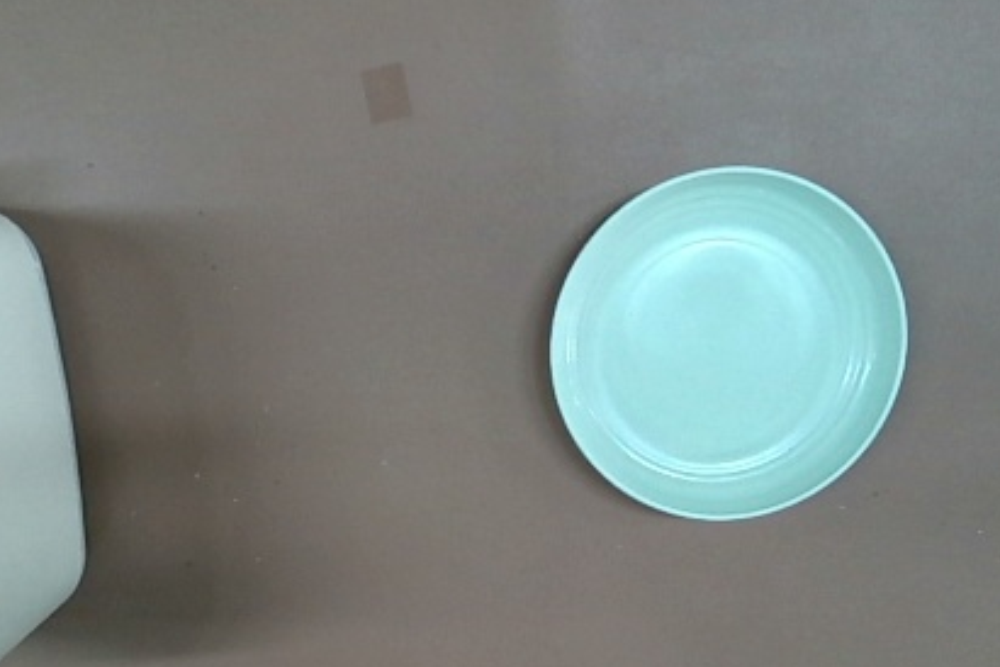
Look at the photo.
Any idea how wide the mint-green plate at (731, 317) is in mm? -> 200mm.
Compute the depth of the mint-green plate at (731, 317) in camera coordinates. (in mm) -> 540mm.
